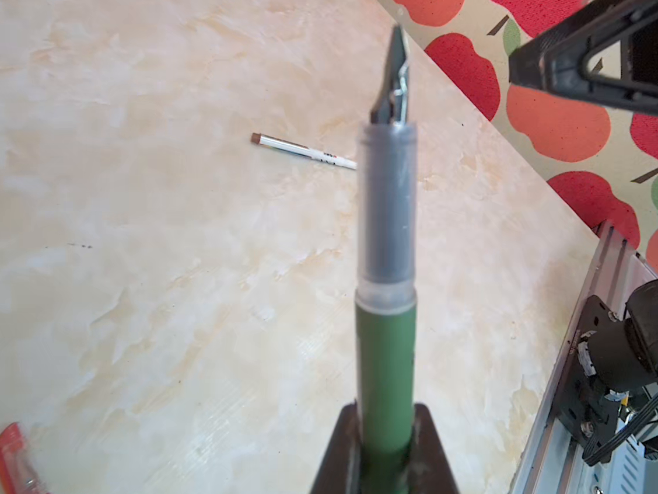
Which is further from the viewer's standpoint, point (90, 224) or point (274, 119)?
point (274, 119)

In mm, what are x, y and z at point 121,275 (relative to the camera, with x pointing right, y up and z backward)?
(-143, -16, -303)

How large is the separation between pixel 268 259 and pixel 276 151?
0.394 ft

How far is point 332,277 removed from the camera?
366 mm

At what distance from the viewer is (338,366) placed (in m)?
0.330

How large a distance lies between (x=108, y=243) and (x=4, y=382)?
0.305 ft

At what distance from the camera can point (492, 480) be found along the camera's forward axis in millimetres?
335

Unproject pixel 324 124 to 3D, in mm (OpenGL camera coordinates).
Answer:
(-4, 139, -461)

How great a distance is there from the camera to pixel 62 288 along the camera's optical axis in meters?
0.286

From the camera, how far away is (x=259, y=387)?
302mm

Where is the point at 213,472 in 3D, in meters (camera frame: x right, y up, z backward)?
(-0.068, -0.127, -0.270)

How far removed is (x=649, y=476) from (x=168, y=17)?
69.9cm

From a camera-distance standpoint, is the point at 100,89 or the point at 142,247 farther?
the point at 100,89

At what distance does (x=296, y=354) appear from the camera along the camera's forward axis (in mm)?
322

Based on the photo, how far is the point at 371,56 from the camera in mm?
579

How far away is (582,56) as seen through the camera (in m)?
0.125

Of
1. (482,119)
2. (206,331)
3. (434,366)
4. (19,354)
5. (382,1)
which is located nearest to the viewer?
(19,354)

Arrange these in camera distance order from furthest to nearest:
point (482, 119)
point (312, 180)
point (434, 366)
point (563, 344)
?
point (482, 119), point (563, 344), point (312, 180), point (434, 366)

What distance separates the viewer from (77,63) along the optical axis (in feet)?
1.213

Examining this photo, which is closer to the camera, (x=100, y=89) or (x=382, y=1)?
(x=100, y=89)

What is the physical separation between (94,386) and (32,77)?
246 millimetres

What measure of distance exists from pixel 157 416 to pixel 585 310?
48.5cm

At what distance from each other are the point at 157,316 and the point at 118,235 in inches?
2.61
